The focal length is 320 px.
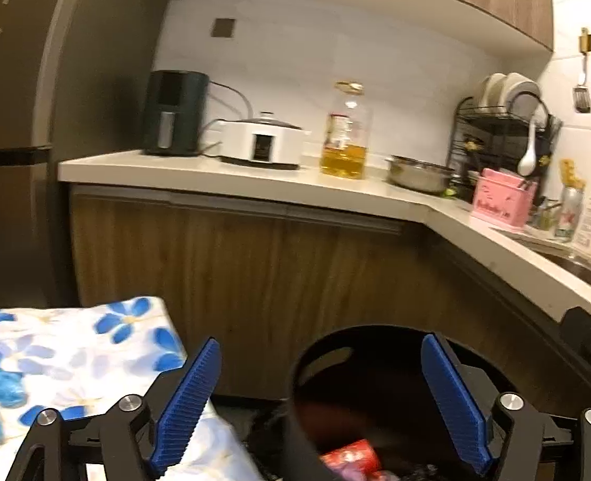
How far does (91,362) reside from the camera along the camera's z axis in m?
0.298

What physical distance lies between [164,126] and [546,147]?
130.9 cm

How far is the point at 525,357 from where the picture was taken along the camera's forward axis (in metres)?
0.362

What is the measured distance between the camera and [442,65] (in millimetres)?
1143

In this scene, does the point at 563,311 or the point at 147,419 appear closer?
the point at 147,419

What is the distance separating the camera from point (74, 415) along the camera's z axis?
218 millimetres

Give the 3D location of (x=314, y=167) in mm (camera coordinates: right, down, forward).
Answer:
(73, -287, 1236)

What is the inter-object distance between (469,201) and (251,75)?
99.6cm

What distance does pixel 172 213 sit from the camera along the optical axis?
0.745 meters

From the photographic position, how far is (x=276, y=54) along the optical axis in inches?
44.23

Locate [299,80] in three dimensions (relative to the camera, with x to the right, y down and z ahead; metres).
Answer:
(0.008, -0.635, 1.158)

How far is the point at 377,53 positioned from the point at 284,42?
0.380 meters

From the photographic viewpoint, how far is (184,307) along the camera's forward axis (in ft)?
2.699

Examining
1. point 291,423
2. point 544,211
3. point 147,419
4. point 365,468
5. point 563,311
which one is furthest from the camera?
point 544,211

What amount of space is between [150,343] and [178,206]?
45.4cm

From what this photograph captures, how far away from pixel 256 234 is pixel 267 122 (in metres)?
0.400

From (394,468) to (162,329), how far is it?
371 millimetres

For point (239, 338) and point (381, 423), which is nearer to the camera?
point (381, 423)

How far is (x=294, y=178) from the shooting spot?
2.540ft

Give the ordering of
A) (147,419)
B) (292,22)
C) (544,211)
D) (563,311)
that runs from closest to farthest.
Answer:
(147,419), (563,311), (544,211), (292,22)

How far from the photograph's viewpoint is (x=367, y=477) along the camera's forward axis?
0.328 meters

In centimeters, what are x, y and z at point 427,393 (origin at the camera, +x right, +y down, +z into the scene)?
(15.1, 17.8, 31.8)

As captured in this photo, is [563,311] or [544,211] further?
[544,211]
